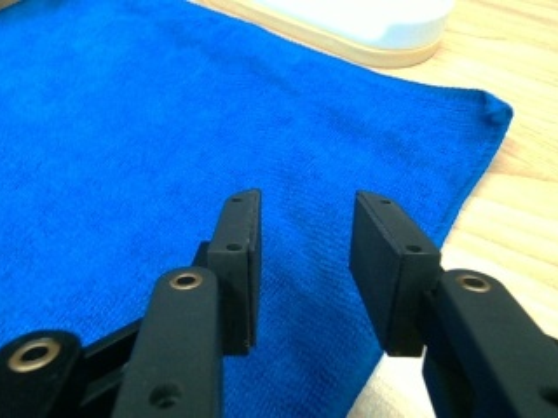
Q1. So how far away from us is point x=231, y=206 in this picture?
A1. 96 millimetres

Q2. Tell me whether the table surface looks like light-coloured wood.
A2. Yes, the table surface looks like pale wood.

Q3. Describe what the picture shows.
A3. A black two-fingered gripper is open above a blue cloth on a light wooden surface, with part of a white object with a tan base at the top edge.

Q4. Give me the depth of point x=466, y=171.
A4. 159 millimetres

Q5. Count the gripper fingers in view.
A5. Two fingers

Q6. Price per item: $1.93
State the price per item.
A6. $1.93

Q7. Figure out whether point x=138, y=70 or the cloth near x=84, y=147 is nearer the camera.
A7. the cloth near x=84, y=147

Q8. How far away does point x=347, y=138 sit from the point where this was shot?
A8. 173 millimetres

